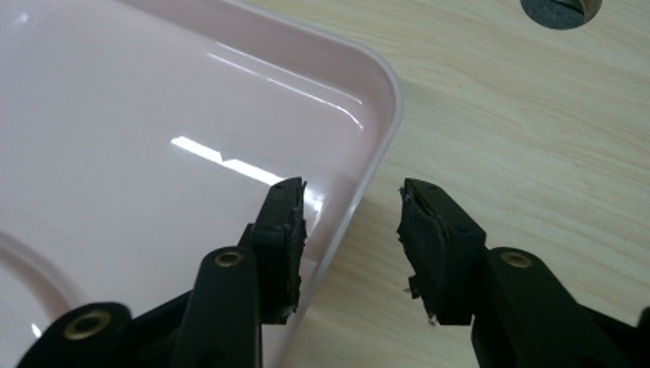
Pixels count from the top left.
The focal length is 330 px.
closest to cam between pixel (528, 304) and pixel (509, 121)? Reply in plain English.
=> Pixel (528, 304).
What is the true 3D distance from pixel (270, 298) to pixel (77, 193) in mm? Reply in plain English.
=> Estimated: 202 millimeters.
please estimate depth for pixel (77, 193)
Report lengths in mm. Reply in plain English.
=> 214 millimeters.
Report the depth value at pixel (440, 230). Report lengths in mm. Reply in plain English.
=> Roughly 76 millimeters from the viewpoint.
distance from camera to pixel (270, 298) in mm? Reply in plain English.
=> Approximately 77 millimeters.
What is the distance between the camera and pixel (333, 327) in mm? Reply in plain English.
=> Estimated at 196 millimeters.
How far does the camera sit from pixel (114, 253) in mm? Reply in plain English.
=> Depth: 208 millimeters.
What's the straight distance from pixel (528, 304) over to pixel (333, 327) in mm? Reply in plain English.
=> Estimated: 156 millimeters.
